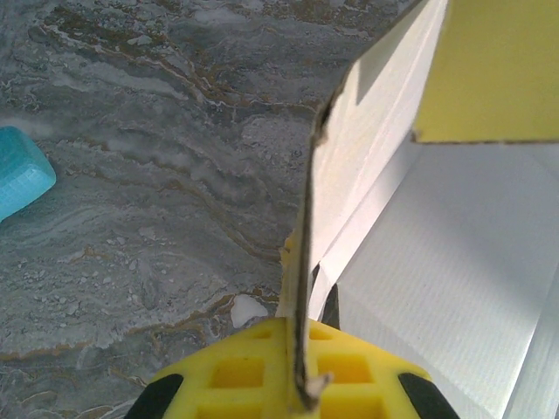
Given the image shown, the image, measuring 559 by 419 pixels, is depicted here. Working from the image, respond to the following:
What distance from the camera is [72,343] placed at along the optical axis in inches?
7.28

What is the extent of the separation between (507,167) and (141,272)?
0.270m

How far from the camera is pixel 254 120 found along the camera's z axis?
244 millimetres

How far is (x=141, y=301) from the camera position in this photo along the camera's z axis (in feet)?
0.647

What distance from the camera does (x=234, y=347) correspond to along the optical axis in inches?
2.88

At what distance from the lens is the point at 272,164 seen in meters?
0.236

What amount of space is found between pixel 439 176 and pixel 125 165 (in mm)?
214

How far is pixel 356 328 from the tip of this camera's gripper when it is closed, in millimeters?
126

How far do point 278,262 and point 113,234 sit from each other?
0.332ft

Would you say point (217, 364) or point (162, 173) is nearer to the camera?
point (217, 364)

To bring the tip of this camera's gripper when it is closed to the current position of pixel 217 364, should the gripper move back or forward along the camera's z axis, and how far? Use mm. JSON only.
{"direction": "back", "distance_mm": 24}

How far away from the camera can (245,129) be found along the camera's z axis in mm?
241

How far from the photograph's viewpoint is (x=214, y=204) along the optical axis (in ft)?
0.726

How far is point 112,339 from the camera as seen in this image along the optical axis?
7.44 inches

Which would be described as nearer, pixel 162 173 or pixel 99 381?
pixel 99 381

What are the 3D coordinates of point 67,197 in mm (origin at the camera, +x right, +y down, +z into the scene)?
(-131, -8, 206)

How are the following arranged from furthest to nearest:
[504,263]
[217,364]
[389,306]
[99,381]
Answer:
[504,263]
[389,306]
[99,381]
[217,364]

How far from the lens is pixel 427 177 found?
24.2 cm

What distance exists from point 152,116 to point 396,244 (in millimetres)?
184

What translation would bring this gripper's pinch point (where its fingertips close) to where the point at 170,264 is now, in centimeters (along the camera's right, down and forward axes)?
(-6.9, -0.2, 11.3)

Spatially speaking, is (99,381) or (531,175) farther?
(531,175)

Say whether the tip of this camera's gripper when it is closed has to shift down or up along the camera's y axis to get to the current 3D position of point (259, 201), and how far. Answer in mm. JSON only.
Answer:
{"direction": "up", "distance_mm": 41}

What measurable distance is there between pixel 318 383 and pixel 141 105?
22.5cm

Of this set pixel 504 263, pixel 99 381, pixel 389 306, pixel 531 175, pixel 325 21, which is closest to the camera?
pixel 99 381

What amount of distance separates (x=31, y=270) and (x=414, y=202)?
0.786ft

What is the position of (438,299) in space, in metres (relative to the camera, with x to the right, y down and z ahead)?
(0.100, 0.058, 0.220)

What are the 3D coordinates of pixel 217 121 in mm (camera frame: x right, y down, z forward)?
(-46, -61, 238)
